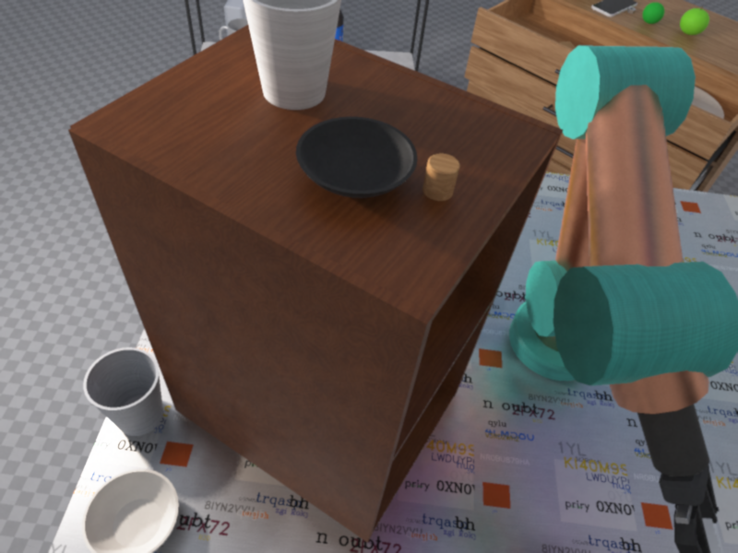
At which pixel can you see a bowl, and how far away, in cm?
(130, 513), 68.4 cm

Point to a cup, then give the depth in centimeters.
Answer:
(125,387), 76.1 centimeters

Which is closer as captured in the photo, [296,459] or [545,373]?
[296,459]

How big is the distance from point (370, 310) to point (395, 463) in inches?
17.36

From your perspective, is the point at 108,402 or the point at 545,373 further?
the point at 545,373

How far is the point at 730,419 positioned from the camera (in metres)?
0.84

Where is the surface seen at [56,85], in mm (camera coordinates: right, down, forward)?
(-1233, -756, 2272)

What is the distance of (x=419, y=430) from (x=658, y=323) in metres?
0.39

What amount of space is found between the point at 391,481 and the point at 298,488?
0.388 ft

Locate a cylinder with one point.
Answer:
[440,177]

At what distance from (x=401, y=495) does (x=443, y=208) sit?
17.96 inches

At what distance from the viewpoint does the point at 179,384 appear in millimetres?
693

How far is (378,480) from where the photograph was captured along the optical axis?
54.2 cm

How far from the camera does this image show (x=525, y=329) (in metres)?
0.87

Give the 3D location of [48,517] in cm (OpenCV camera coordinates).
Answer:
(-69.9, 52.6, 125.5)

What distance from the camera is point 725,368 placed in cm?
49.4

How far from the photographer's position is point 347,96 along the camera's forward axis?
489 mm

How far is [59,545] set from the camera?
66.0 cm

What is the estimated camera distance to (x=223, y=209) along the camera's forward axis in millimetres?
389
